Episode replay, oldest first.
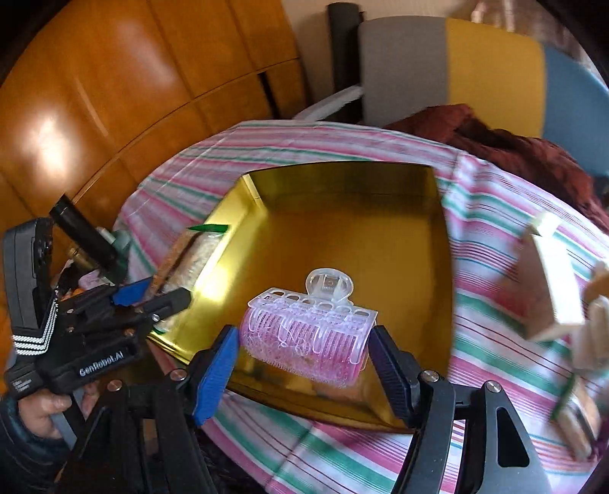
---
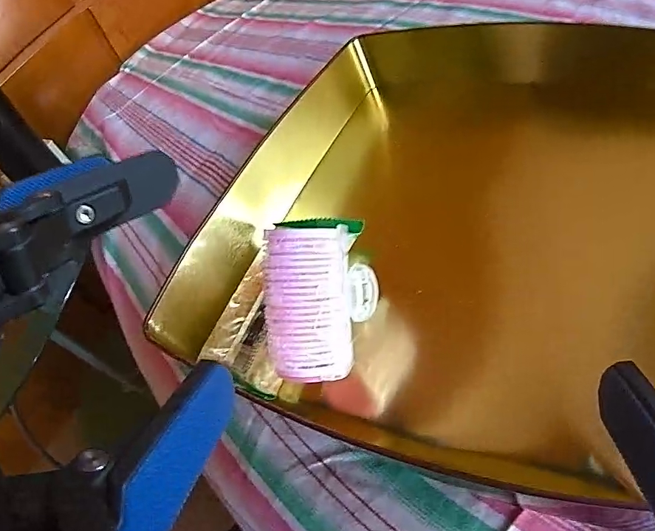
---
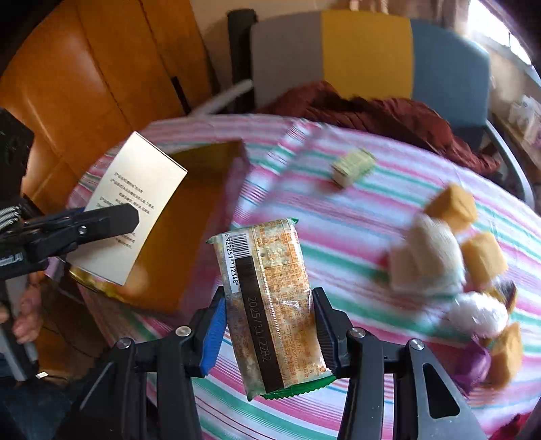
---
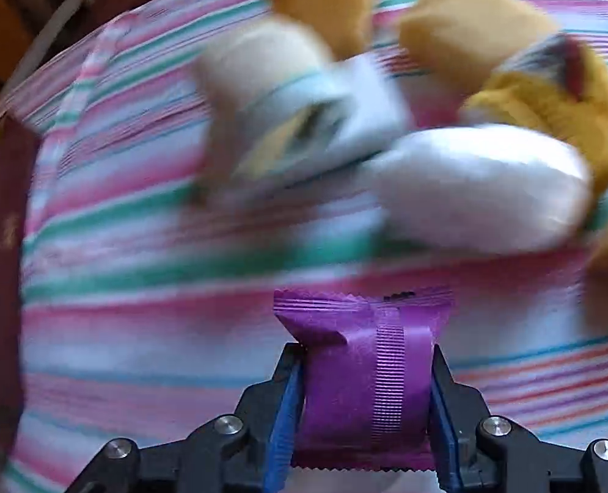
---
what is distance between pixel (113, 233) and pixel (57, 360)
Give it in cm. 8.8 centimetres
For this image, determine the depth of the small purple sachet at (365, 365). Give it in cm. 9.8 centimetres
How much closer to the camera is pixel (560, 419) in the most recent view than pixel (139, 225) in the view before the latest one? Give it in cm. 2.0 centimetres
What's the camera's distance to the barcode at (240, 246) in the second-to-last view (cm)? 11.6 centimetres
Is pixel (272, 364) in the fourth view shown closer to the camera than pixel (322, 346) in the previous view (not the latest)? No
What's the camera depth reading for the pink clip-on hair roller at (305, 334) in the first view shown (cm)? 10.7 centimetres
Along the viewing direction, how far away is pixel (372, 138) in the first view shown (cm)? 40.8 centimetres
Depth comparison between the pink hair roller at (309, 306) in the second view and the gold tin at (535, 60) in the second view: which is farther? The gold tin
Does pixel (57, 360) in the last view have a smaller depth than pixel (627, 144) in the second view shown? Yes
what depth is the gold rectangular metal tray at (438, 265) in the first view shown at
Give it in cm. 21.0 centimetres
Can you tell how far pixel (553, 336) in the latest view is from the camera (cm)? 11.3 centimetres
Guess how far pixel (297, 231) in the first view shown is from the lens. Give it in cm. 30.2 centimetres
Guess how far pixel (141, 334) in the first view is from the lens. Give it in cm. 12.4 centimetres
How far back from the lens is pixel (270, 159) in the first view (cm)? 45.8 centimetres
